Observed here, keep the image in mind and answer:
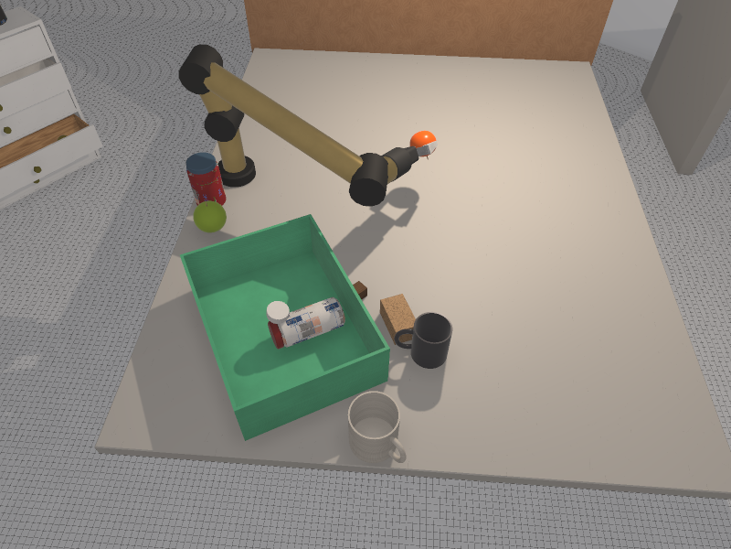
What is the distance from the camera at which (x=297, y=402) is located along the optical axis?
1.036 meters

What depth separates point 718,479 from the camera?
101.1 cm

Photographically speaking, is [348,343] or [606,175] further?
[606,175]

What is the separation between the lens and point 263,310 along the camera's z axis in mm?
1247

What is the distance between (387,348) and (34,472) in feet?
4.246

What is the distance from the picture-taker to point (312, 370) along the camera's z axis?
1149mm

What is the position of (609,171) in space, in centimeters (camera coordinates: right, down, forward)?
(68.2, -28.8, 157.1)

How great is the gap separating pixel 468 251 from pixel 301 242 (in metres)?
0.406

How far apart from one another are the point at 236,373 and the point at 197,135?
193.4cm

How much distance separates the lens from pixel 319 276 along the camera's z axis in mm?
1312

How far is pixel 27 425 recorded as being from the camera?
1778 mm

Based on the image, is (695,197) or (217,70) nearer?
(217,70)

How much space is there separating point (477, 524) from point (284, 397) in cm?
89.2

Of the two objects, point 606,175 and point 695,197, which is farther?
point 695,197

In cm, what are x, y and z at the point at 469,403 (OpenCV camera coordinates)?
(20.4, 25.5, 110.5)

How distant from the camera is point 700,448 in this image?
1048mm

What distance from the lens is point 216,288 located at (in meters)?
1.287
